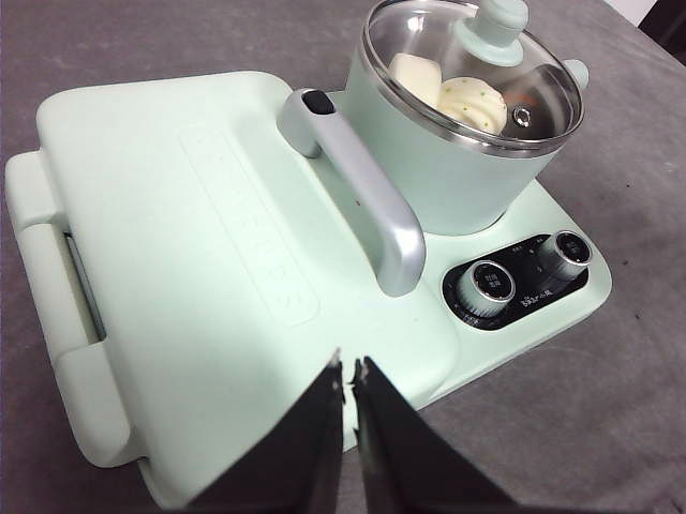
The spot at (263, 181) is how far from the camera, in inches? 11.5
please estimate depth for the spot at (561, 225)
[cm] 39.8
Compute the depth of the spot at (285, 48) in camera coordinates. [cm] 53.4
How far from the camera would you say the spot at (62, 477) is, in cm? 25.8
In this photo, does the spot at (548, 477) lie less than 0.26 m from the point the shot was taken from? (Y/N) N
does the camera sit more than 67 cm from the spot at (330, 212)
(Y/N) N
